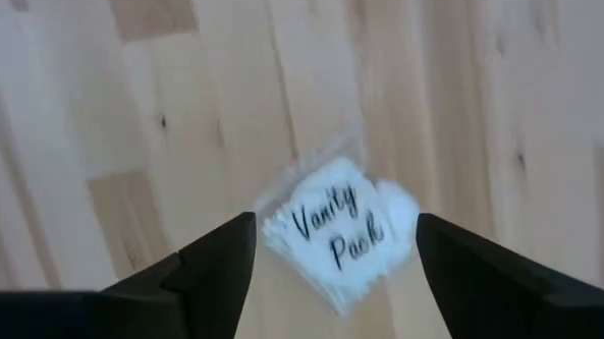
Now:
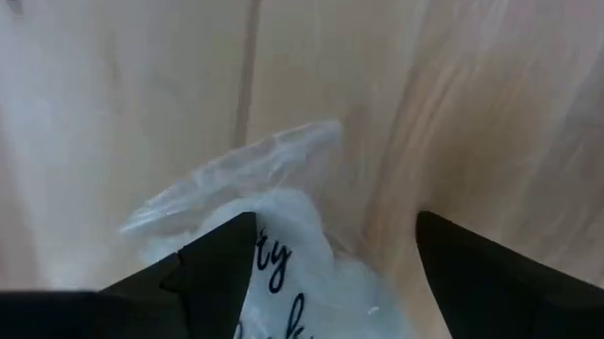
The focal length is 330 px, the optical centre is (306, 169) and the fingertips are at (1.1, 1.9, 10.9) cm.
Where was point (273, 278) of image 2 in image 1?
[351, 211]
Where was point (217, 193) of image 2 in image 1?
[295, 178]
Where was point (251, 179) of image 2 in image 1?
[310, 163]
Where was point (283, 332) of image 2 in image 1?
[367, 233]
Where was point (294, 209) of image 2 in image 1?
[342, 170]
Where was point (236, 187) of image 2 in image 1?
[305, 170]
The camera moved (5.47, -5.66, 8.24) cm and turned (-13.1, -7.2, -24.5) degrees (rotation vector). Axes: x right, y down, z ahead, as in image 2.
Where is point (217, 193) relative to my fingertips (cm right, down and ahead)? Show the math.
In image 1: (295, 178)
Lens distortion: small
Corrected for the turn = (295, 178) rotated by (13.1, 7.2, 24.5) degrees = (349, 107)
Disparity in x = 349 − 217 = 132 px
Pixels from centre = 349 − 306 = 43 px
Depth = (focal length × move right − pixels from centre × move ahead) ÷ disparity = (330 × 5.47 − 43 × 8.24) ÷ 132 = (1805.1 − 354.32) ÷ 132 = 1450.78 ÷ 132 = 11.0 cm
Right of the camera = (x − centre x) × depth ÷ focal length = (217 − 306) × 11.0 ÷ 330 = -3.0 cm
Down from the camera = (y − centre y) × depth ÷ focal length = (193 − 169) × 11.0 ÷ 330 = 0.8 cm
Offset = (right, down, depth) − fingertips = (-3.0, 0.8, 11.0) − (1.1, 1.9, 10.9) = (-4.1, -1.1, 0.1) cm
Is that point where the fingertips would close? maybe
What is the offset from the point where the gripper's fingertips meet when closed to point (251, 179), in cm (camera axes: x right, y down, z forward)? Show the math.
In image 1: (310, 163)
Lens distortion: small
Corrected for the turn = (310, 163) rotated by (13.1, 7.2, 24.5) degrees = (370, 99)
Disparity in x = 370 − 251 = 119 px
Pixels from centre = 370 − 306 = 64 px
Depth = (focal length × move right − pixels from centre × move ahead) ÷ disparity = (330 × 5.47 − 64 × 8.24) ÷ 119 = (1805.1 − 527.36) ÷ 119 = 1277.74 ÷ 119 = 10.7 cm
Right of the camera = (x − centre x) × depth ÷ focal length = (251 − 306) × 10.7 ÷ 330 = -1.8 cm
Down from the camera = (y − centre y) × depth ÷ focal length = (179 − 169) × 10.7 ÷ 330 = 0.3 cm
Offset = (right, down, depth) − fingertips = (-1.8, 0.3, 10.7) − (1.1, 1.9, 10.9) = (-2.9, -1.6, -0.2) cm
Is that point where the fingertips would close? maybe
